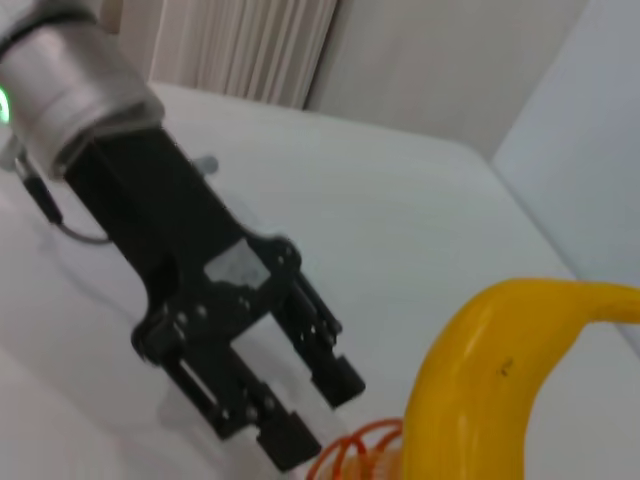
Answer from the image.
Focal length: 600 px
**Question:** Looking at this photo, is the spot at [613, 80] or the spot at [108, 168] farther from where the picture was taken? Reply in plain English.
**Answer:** Probably the spot at [613, 80].

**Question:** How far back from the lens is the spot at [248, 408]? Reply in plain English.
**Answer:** I'd estimate 226 millimeters.

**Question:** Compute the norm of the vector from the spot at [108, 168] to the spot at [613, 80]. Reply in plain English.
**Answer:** About 453 millimeters, straight-line.

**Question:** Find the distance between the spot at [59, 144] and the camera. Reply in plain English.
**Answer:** 256 millimeters or so.

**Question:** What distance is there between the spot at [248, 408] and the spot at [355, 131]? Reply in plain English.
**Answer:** Best guess: 432 millimeters.

